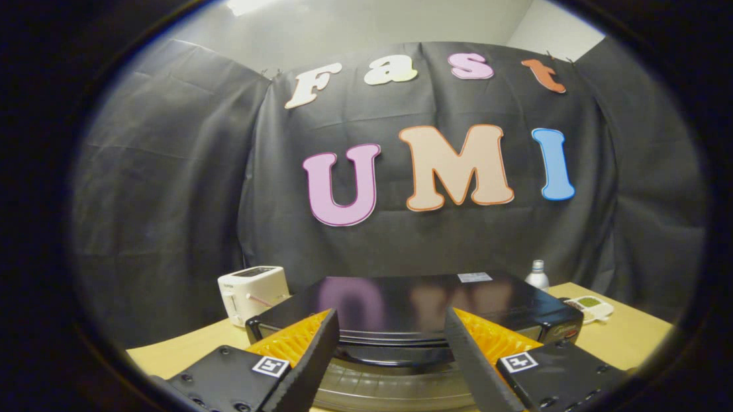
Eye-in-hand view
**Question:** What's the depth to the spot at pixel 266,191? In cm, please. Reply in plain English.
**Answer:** In this image, the depth of the spot at pixel 266,191 is roughly 83.3 centimetres.

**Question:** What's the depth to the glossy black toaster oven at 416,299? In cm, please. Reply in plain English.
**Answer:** In this image, the depth of the glossy black toaster oven at 416,299 is roughly 22.5 centimetres.

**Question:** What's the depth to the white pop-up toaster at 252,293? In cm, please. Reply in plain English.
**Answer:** In this image, the depth of the white pop-up toaster at 252,293 is roughly 43.9 centimetres.

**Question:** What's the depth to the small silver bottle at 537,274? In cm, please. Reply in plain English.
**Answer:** In this image, the depth of the small silver bottle at 537,274 is roughly 32.0 centimetres.

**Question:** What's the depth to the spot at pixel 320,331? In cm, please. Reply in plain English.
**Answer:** In this image, the depth of the spot at pixel 320,331 is roughly 10.4 centimetres.

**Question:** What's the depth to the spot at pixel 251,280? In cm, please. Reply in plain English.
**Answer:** In this image, the depth of the spot at pixel 251,280 is roughly 45.6 centimetres.

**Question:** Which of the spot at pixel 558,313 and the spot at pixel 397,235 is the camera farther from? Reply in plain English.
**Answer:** Comparing how far the spot at pixel 558,313 and the spot at pixel 397,235 are from the camera, the farther is the spot at pixel 397,235.

